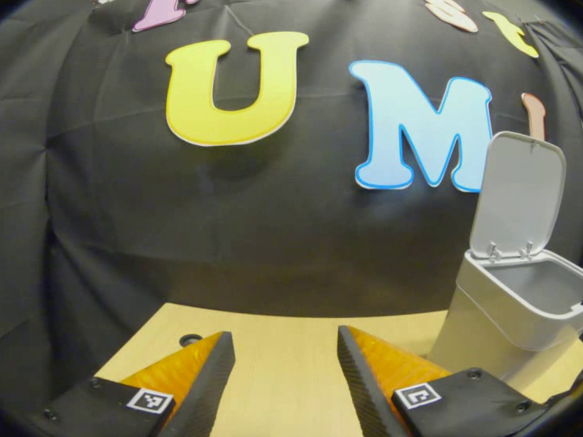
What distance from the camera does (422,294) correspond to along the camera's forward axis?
1.745 ft

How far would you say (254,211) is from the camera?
1.655ft

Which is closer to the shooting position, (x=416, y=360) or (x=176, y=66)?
(x=416, y=360)

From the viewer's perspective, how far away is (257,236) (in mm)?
516

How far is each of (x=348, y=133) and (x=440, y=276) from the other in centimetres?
43.5

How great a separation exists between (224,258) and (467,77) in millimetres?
783

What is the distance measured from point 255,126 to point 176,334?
21.25 inches

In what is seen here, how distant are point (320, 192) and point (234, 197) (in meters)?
0.175

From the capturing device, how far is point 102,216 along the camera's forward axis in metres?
0.524

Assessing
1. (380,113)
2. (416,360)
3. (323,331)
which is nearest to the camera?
(416,360)

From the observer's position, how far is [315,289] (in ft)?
1.769

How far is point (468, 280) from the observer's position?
10.08 inches

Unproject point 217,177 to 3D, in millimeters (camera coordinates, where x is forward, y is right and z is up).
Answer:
(493, -153, 95)

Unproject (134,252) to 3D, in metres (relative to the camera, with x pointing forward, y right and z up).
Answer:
(0.542, -0.400, -0.101)

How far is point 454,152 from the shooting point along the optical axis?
17.08 inches

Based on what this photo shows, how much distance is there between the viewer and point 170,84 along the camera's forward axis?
0.455 metres

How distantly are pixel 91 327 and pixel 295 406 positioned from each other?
797 mm

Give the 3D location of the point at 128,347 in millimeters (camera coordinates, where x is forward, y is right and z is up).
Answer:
(383, -346, -318)

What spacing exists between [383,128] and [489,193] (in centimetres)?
26.4

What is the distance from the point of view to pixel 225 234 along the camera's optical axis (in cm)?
51.9

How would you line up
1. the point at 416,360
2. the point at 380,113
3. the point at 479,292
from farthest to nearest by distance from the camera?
the point at 380,113
the point at 479,292
the point at 416,360

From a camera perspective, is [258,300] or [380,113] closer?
[380,113]
